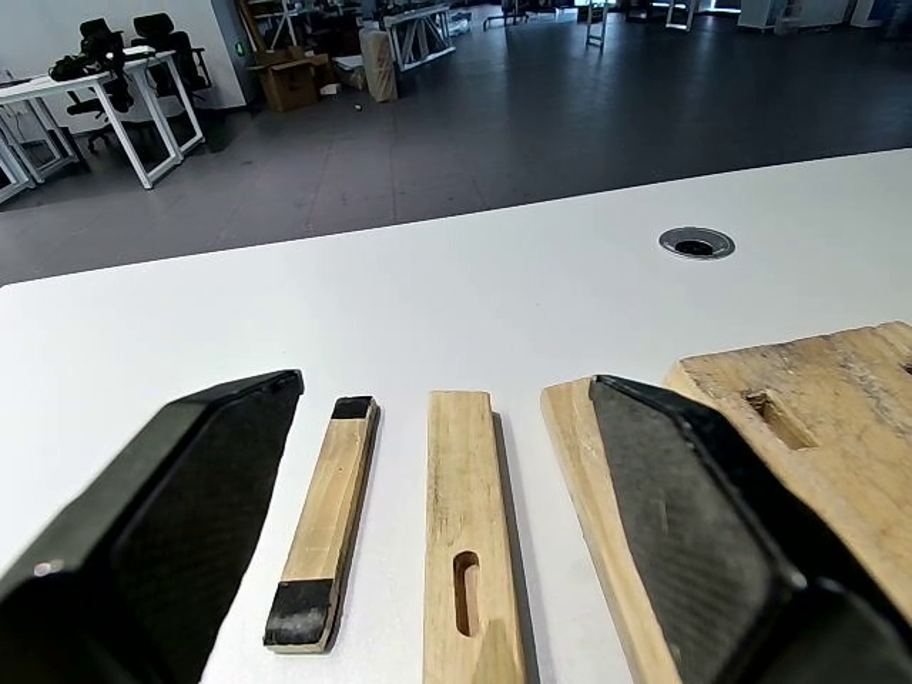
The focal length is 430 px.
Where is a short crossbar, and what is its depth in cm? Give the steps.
Location: (325, 522)
Endpoints: (294, 652), (363, 396)
Apparent size = √((363 - 294)² + (652 - 396)²) = 265 px
Actual size ≈ 13.1 cm
Depth = focal length × actual size / apparent size = 430 × 13.1 / 265 = 21.3 cm
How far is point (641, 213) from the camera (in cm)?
43.0
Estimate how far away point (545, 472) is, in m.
0.23
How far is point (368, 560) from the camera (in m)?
0.20
